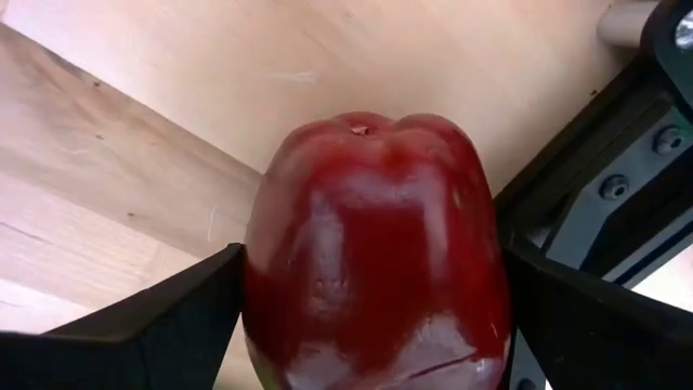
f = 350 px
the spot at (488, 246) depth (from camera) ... 83mm
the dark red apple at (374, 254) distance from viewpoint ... 73mm
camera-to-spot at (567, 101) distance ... 124mm
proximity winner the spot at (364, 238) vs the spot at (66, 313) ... the spot at (364, 238)
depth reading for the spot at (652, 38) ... 99mm
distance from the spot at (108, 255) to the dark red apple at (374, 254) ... 115mm
